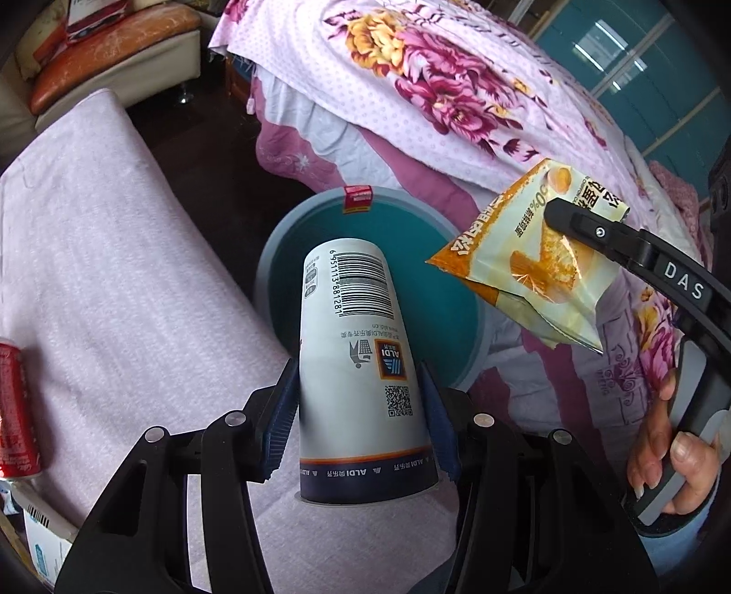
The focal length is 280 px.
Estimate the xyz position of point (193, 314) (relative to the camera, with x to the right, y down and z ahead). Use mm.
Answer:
(-95, 9, 142)

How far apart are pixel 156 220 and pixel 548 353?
0.468 m

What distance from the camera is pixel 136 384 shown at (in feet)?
0.392

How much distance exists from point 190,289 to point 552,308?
0.203 metres

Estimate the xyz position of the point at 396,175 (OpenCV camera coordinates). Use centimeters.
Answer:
(5.1, -16.3, 34.8)

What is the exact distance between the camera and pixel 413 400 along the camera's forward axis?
0.324 ft

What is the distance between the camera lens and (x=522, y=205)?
13.4 centimetres

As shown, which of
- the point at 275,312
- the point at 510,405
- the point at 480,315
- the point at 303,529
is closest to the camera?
the point at 303,529

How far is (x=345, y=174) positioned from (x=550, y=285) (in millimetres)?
405

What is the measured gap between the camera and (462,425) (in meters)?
0.075

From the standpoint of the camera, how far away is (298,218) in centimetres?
24.3

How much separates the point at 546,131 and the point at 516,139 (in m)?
0.051

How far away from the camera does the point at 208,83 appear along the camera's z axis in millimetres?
824

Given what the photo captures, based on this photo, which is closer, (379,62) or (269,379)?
(269,379)

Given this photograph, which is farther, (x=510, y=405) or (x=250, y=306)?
(x=510, y=405)

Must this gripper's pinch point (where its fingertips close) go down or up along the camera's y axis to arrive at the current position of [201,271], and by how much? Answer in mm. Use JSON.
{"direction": "up", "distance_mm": 51}

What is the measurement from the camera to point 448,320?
0.330 metres

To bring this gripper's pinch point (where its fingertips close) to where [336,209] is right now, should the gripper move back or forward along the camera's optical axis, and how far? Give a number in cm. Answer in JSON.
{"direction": "forward", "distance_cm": 14.8}

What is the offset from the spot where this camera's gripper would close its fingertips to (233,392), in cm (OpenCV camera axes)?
(-6.7, 1.7, 0.6)

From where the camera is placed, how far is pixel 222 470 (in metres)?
0.055

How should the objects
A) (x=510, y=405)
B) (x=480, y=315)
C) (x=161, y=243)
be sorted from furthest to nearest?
(x=510, y=405) > (x=480, y=315) > (x=161, y=243)

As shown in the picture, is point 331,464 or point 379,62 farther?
point 379,62

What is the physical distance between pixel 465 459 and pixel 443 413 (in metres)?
0.020

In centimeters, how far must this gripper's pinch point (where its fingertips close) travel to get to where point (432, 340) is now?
24.7

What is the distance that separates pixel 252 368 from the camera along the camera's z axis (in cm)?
14.3

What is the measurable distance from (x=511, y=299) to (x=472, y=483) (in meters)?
0.101

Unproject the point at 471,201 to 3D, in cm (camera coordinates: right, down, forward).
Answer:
(13.6, -11.6, 30.4)
